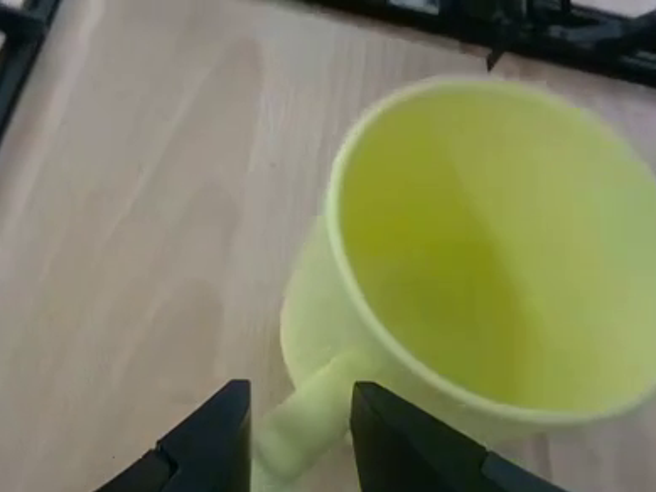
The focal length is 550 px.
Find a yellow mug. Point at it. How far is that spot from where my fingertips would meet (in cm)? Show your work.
Where the fingertips would meet: pixel (305, 403), depth ≈ 11.0 cm
Yellow mug: pixel (494, 287), depth ≈ 16.4 cm
Forward = object depth - fingertip depth = 16.4 - 11.0 = 5.4 cm
Right of the fingertips ≈ 6.2 cm
Down from the fingertips ≈ -2.5 cm
Total distance = √(forward² + right² + down²) = √(5.4² + 6.2² + (-2.5)²) = 8.6 cm
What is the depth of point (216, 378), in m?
0.189
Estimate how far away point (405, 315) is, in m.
0.182
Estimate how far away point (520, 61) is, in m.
0.523
